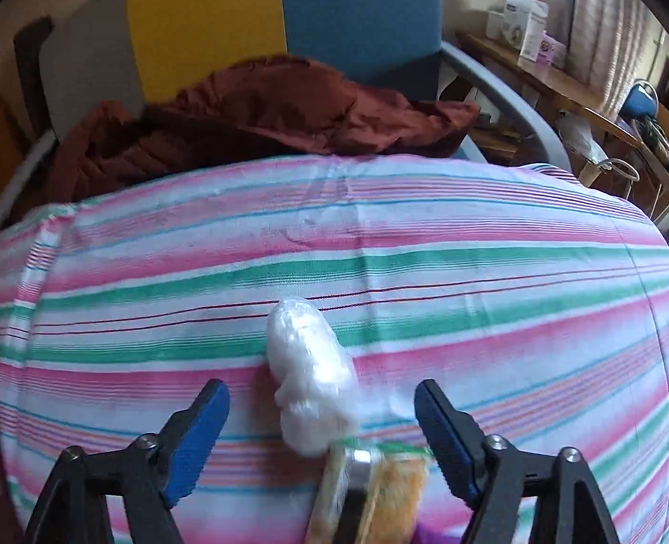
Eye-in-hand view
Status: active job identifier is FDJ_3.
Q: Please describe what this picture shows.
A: Two black gripper fingers with blue inner pads reach towards a white, plastic-wrapped object and a clear, green-edged package on a striped cloth, with a chair and a dark reddish-brown fabric behind.
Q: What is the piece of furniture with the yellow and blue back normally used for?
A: Sitting on
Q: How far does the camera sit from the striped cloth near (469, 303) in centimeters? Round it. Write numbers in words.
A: Seventeen centimetres
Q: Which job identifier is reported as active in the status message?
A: The active job identifier is FDJ_3.
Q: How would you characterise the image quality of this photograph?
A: The image is somewhat soft and lacks fine detail.
